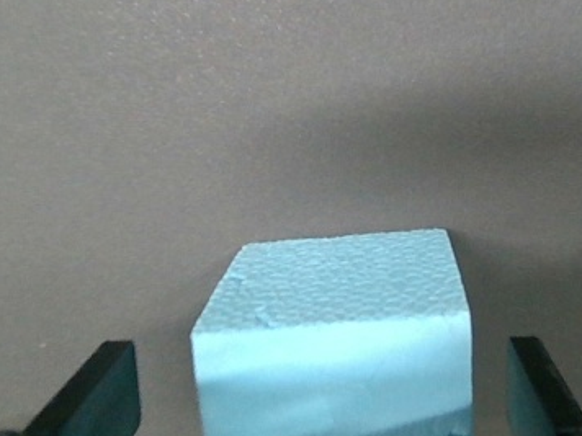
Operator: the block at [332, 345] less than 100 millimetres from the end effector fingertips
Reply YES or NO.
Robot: YES
